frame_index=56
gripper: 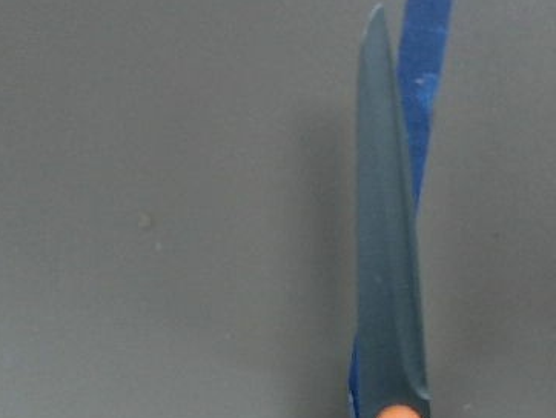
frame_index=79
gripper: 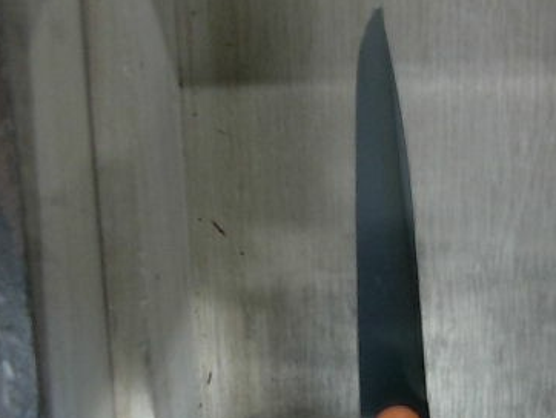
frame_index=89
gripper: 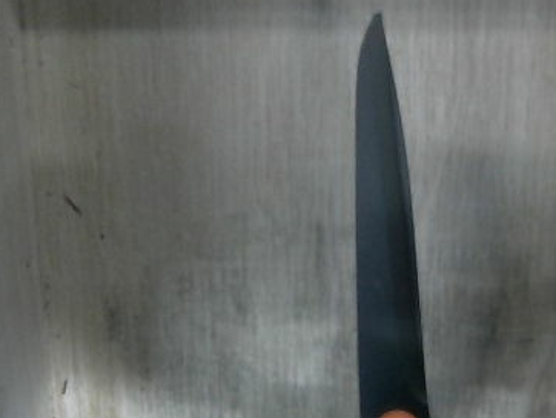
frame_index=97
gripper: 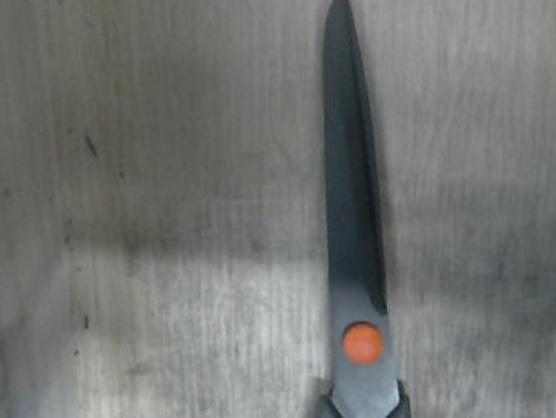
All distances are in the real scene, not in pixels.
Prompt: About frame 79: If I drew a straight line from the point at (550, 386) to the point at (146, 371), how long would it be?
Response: 0.110 m

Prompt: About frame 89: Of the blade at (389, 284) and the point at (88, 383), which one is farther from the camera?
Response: the point at (88, 383)

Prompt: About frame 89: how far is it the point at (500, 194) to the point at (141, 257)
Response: 0.084 m

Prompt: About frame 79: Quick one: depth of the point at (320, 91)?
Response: 0.193 m

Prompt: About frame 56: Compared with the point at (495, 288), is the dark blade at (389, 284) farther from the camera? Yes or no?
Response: no

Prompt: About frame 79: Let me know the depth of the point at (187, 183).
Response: 0.202 m

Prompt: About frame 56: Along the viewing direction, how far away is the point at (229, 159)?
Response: 0.165 m

